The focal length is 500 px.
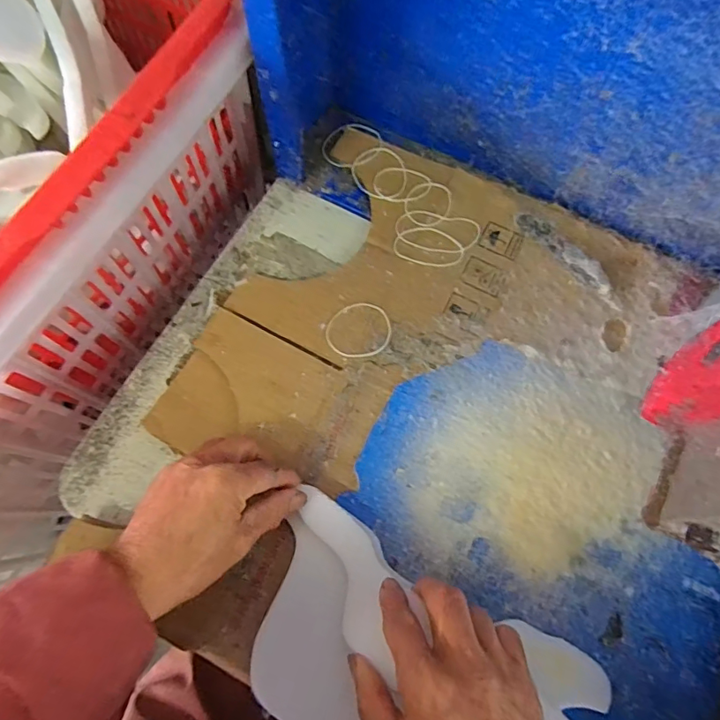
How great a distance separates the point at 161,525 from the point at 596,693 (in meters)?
0.313

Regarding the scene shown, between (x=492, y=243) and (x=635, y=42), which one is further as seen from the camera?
(x=492, y=243)

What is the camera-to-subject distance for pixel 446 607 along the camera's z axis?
0.300m

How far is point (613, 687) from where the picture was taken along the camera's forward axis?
353 mm

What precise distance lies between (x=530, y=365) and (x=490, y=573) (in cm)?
17.6

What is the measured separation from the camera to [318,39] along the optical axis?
459mm

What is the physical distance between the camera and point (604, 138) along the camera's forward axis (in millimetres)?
421

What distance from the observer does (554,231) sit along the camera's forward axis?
48.1 centimetres

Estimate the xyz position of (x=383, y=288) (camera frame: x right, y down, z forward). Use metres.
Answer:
(0.022, -0.066, 0.466)

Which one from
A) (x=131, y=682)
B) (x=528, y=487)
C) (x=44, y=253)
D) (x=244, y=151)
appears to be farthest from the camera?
(x=244, y=151)

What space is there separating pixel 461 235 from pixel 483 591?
31.4 centimetres

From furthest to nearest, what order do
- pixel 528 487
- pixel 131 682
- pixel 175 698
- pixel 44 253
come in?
pixel 175 698 → pixel 528 487 → pixel 44 253 → pixel 131 682

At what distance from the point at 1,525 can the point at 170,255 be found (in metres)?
0.311

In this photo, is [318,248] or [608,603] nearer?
[608,603]

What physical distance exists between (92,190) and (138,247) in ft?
0.387

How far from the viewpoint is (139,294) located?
500mm

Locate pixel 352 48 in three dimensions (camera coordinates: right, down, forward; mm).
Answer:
(-7, -293, 468)

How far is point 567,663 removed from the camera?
0.350 meters

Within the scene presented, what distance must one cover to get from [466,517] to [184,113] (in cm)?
38.4

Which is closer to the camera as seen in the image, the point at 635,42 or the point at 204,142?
the point at 635,42

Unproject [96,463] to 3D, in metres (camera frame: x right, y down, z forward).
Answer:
(-0.220, 0.087, 0.417)

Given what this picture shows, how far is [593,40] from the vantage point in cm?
36.2

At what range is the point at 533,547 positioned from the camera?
15.08 inches
